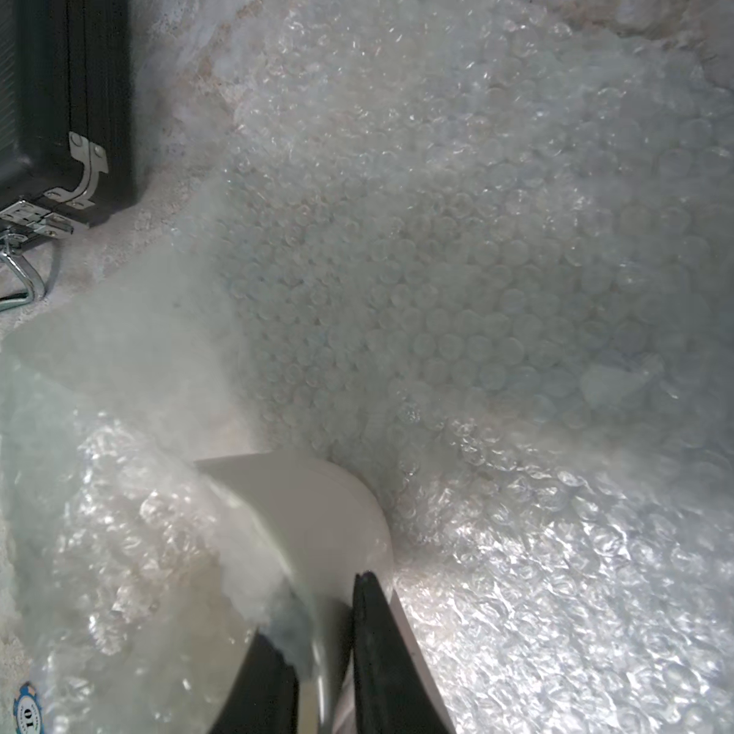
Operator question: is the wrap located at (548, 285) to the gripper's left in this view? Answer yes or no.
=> No.
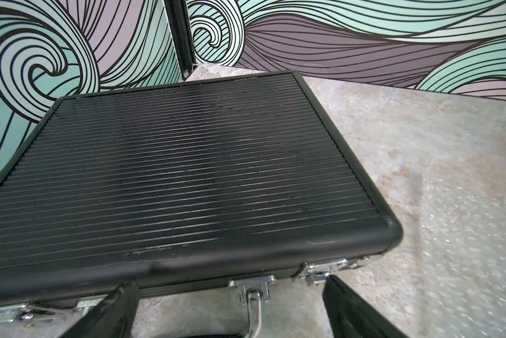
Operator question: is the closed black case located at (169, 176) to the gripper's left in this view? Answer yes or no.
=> Yes.
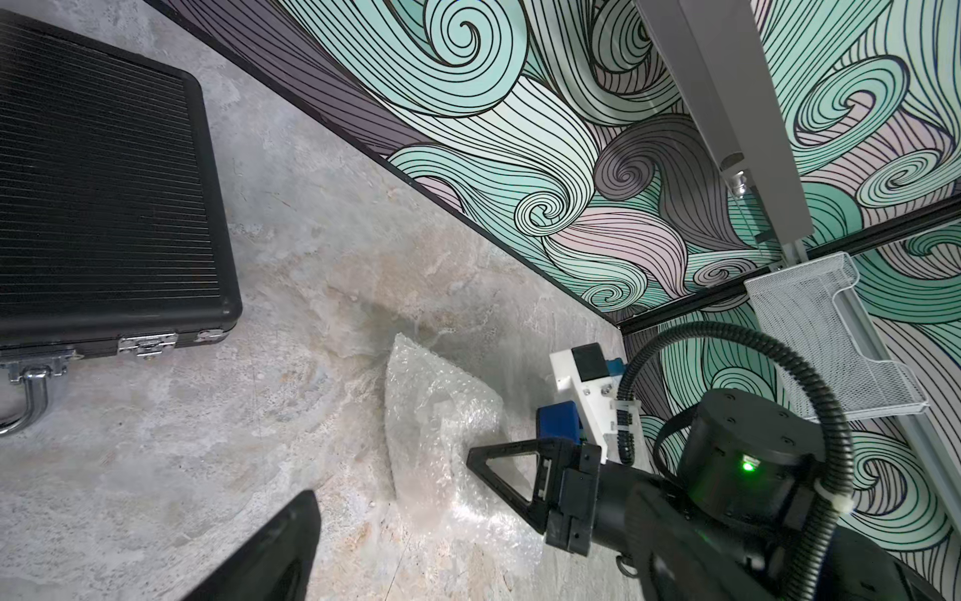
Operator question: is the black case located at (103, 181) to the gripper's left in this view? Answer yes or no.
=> Yes.
